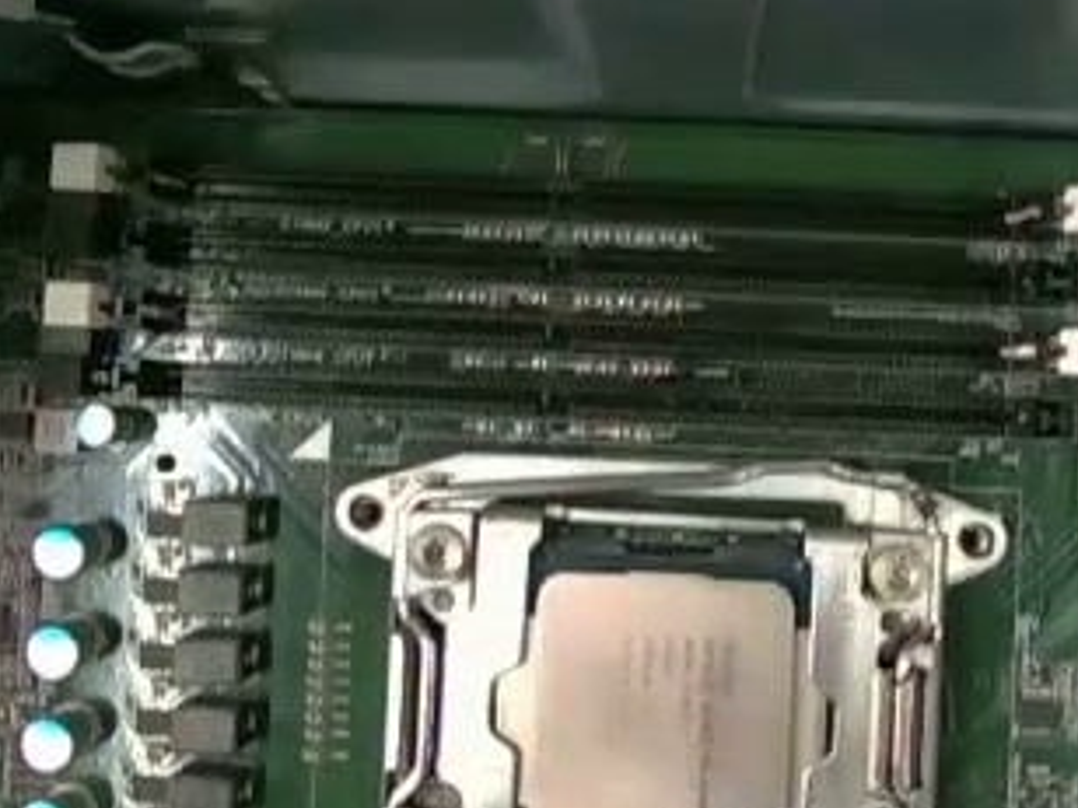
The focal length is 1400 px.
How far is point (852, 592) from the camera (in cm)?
20.7
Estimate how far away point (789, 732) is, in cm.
20.6
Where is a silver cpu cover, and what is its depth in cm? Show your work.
Location: (642, 648)
Opposite edges: (389, 697), (935, 719)
Span in pixels = sqrt((935 - 389)**2 + (719 - 697)**2) = 546 px
Physical span ~ 8.2 cm
Depth = focal length * physical span / span in pixels = 1400 * 8.2 / 546 = 21.0 cm
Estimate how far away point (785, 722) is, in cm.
20.6
